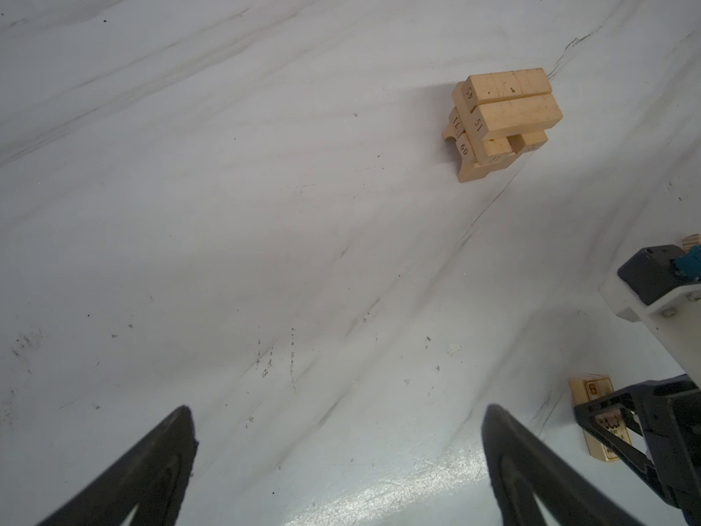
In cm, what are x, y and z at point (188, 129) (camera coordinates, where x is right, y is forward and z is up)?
(-16.3, 28.8, 12.6)

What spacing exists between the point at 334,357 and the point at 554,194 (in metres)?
0.289

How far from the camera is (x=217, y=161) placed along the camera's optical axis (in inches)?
11.19

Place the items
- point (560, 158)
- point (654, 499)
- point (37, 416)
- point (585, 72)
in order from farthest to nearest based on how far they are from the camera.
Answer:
point (585, 72), point (560, 158), point (654, 499), point (37, 416)

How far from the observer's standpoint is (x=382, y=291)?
0.905 ft

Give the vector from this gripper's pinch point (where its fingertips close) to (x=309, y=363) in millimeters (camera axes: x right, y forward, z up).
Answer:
(-31, 156, -31)

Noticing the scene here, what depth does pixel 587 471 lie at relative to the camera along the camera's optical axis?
10.34 inches

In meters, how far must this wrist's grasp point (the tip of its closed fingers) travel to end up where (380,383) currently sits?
0.170

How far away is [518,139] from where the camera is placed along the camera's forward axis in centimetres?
27.3

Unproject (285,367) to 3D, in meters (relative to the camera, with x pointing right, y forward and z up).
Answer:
(-0.055, 0.248, -0.082)

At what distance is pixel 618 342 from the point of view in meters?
0.297

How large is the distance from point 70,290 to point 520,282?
405mm

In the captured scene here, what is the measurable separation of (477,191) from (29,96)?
18.10 inches

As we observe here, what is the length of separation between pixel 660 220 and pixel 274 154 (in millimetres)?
429

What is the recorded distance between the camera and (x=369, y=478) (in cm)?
23.7

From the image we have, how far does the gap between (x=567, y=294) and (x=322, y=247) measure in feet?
0.809

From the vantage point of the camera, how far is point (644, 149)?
0.366 m

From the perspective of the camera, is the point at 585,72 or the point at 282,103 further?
the point at 585,72

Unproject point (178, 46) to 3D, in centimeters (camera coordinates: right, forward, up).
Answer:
(-18.9, 31.1, 22.2)

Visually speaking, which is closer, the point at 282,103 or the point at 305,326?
the point at 305,326

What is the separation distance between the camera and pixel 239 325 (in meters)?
0.251

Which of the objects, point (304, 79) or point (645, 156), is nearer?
point (304, 79)

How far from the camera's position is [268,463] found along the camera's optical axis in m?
0.229

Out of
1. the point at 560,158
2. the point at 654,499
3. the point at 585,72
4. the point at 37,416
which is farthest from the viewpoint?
the point at 585,72

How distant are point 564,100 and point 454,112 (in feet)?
0.620

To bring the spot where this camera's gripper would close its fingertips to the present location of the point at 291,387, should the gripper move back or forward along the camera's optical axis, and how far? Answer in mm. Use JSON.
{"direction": "forward", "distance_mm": 149}

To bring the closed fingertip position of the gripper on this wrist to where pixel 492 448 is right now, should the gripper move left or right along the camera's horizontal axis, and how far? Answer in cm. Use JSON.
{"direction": "right", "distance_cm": 4.7}
